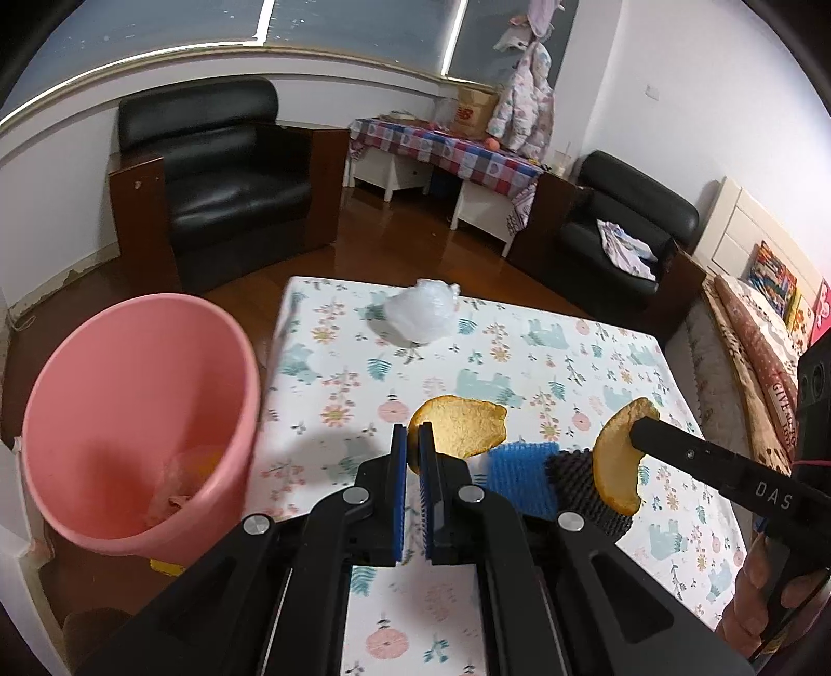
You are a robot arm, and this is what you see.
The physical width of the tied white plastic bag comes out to 0.064 meters.
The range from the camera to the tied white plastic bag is 0.270 meters.
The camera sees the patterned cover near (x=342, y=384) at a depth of 0.249 meters.
